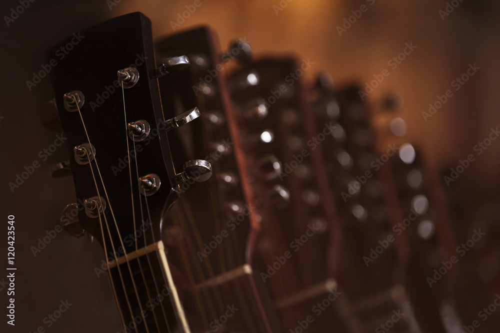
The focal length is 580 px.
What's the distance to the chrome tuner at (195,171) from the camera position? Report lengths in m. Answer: It's 0.431 meters away.
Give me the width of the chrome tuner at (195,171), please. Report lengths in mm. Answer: Close to 17 millimeters.
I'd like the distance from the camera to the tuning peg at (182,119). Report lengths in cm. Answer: 43.0 centimeters, roughly.
